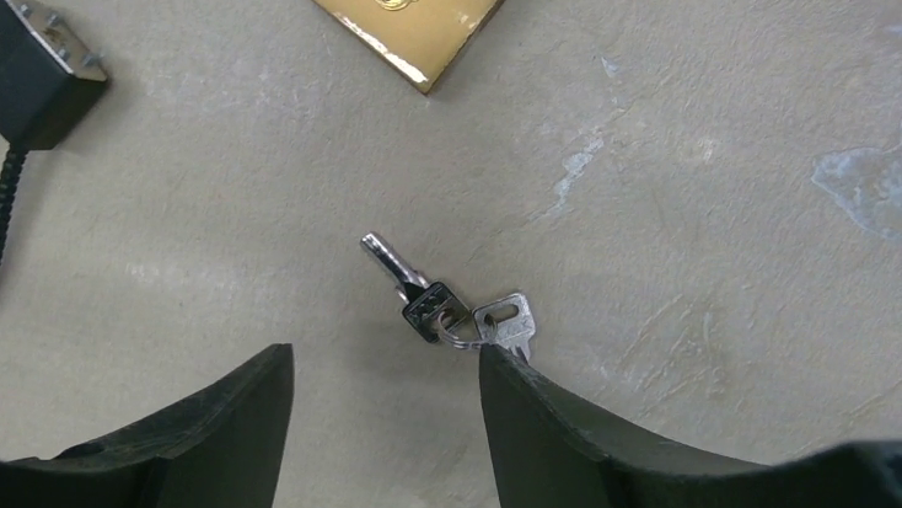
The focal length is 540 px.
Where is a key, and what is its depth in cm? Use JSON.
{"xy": [505, 322], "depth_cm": 17.0}
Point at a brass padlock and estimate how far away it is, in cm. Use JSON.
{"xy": [414, 9], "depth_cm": 13.8}
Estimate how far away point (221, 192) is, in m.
0.172
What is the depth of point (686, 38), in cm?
14.5
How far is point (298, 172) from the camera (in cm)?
16.7
